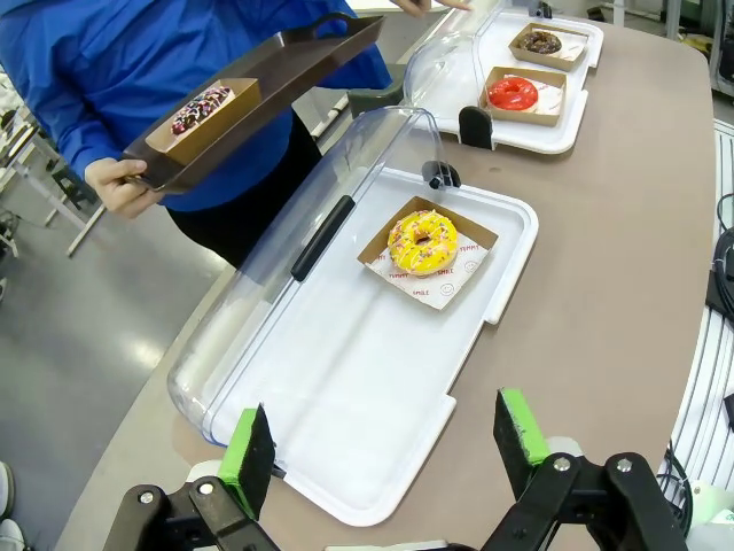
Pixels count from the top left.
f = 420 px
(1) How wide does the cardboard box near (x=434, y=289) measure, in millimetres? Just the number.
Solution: 137
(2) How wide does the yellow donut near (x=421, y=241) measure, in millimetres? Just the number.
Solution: 91
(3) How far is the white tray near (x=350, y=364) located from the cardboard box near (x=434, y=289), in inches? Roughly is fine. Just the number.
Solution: 6
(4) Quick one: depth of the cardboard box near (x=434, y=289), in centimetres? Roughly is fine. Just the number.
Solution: 52
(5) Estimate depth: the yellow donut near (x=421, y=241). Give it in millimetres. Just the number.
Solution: 550
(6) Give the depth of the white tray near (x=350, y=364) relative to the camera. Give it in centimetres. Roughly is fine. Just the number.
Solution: 51
